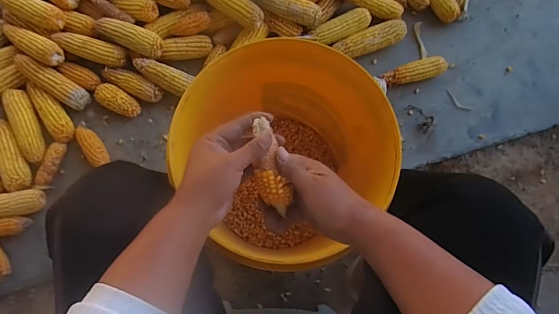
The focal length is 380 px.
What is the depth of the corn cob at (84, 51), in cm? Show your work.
Edge pixels: (50, 37), (126, 59)
True size ≈ 17.4 cm
Size in pixels = sqrt((126 - 50)^2 + (59 - 37)^2) = 79 px
Distance = focal length * true size / size in pixels = 380 * 17.4 / 79 = 83.7 cm
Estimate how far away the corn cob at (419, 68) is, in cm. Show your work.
Edge pixels: (384, 80), (447, 62)
True size ≈ 15.2 cm
Size in pixels = sqrt((447 - 384)^2 + (80 - 62)^2) = 66 px
Distance = focal length * true size / size in pixels = 380 * 15.2 / 66 = 87.5 cm
